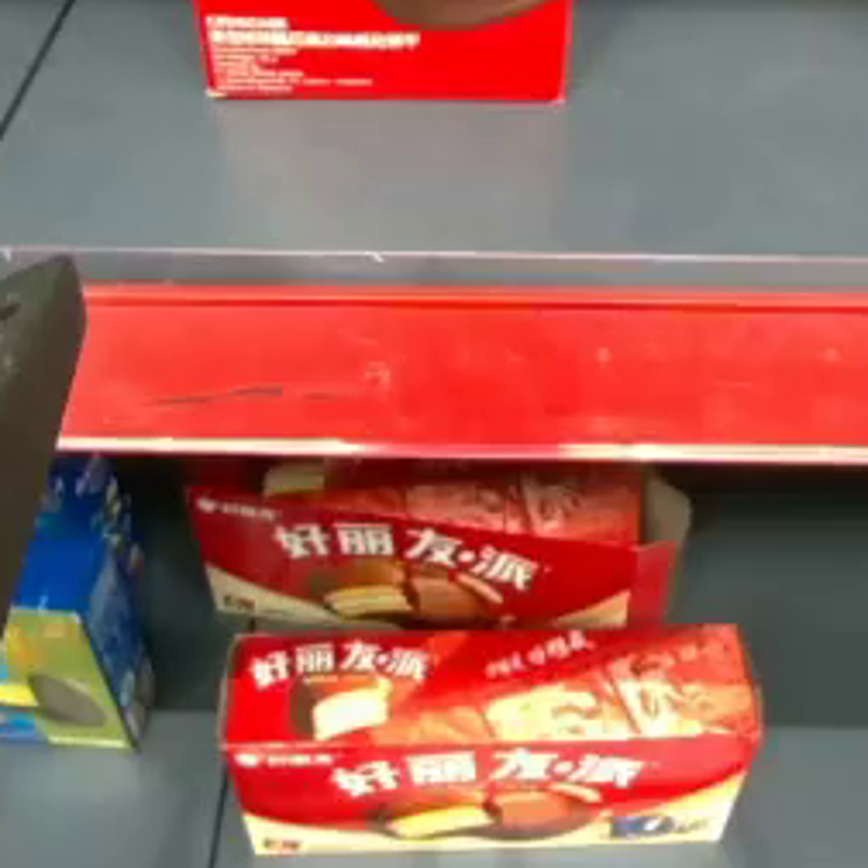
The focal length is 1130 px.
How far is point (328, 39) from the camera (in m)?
0.290
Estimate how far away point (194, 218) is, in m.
0.270
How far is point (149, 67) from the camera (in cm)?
31.9
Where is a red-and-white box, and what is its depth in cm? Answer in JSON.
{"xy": [421, 742], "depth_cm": 49.8}
